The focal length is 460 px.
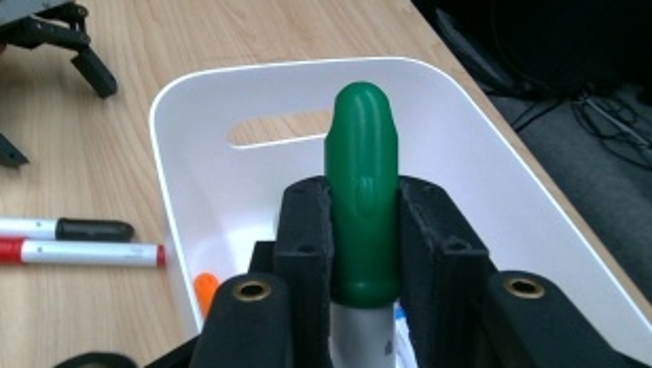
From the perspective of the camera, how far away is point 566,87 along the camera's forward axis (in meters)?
1.656

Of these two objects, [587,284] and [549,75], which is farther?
[549,75]

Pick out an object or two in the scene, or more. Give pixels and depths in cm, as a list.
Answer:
- bin (299, 68): 24.9 cm
- marker (363, 191): 9.7 cm

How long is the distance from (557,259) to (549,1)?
4.627 feet

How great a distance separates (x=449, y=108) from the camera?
281 millimetres

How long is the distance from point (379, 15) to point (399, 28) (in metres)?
0.030

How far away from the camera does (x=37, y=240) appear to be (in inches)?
11.50

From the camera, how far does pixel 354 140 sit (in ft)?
0.335

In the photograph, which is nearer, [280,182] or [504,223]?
[504,223]

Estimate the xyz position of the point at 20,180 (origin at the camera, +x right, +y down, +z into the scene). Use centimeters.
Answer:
(-22.0, -0.2, 32.7)

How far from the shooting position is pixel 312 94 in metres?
0.269

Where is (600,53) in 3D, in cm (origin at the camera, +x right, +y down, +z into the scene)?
(92.1, -43.8, 154.1)

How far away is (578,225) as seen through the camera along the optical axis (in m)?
0.451

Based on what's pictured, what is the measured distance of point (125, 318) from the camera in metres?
0.291

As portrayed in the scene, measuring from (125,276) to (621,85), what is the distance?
205.6 cm

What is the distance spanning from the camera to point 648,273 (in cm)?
133.5

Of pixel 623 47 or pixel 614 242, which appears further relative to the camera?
pixel 623 47
